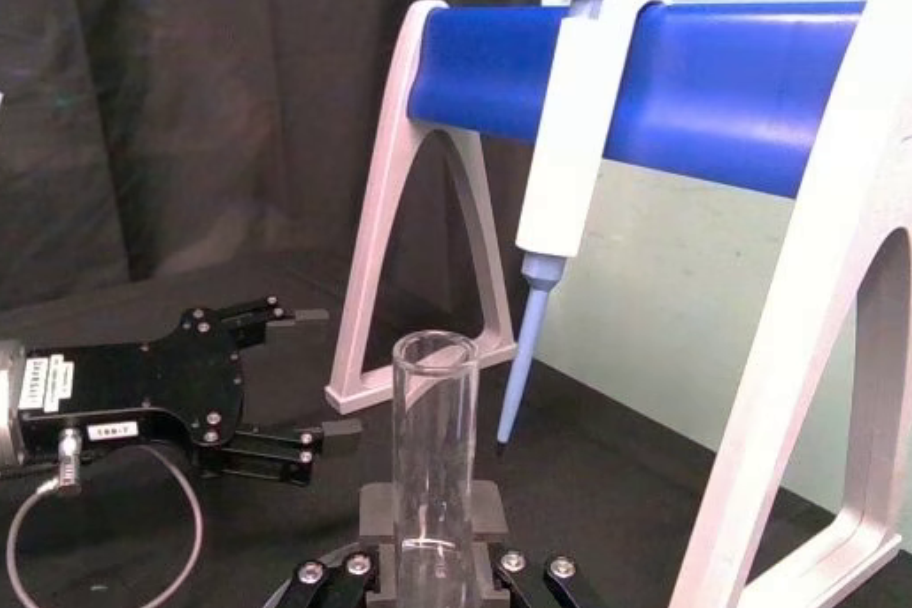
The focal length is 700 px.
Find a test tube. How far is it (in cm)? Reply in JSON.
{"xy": [445, 387], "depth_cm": 12.8}
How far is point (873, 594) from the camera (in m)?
0.341
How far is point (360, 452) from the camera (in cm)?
45.9
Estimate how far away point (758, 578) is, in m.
0.338
